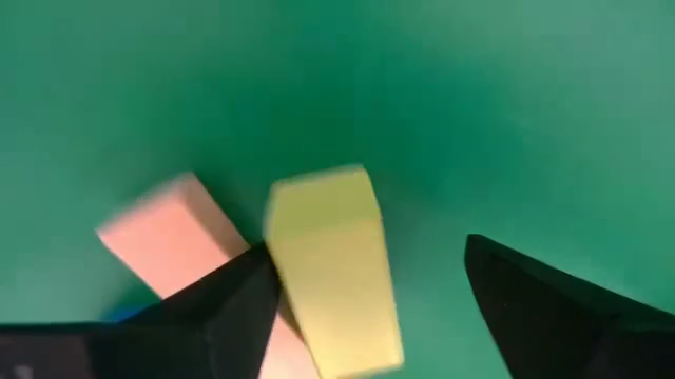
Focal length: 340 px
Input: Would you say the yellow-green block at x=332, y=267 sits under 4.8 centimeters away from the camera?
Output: no
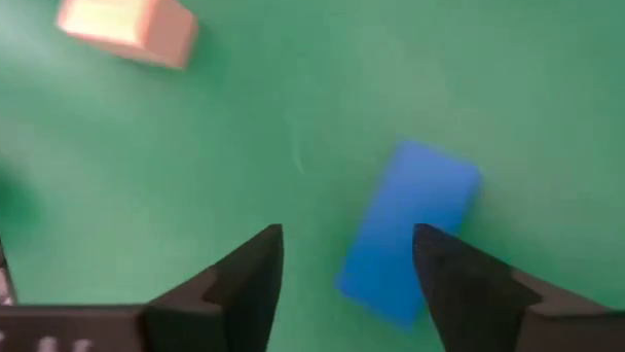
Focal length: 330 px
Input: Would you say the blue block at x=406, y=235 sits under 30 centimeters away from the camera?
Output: yes
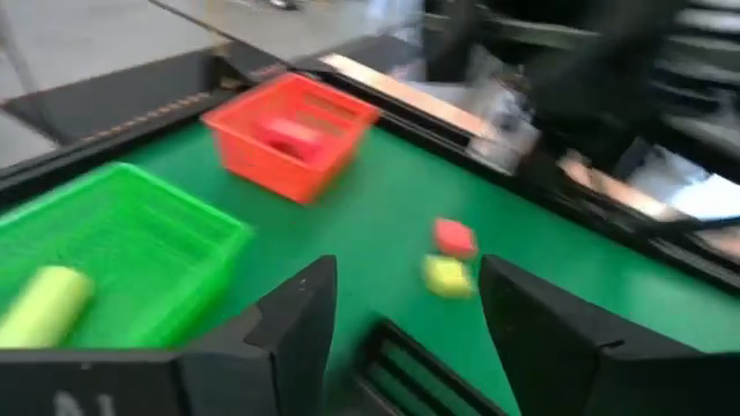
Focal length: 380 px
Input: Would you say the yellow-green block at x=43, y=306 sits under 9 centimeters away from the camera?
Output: no
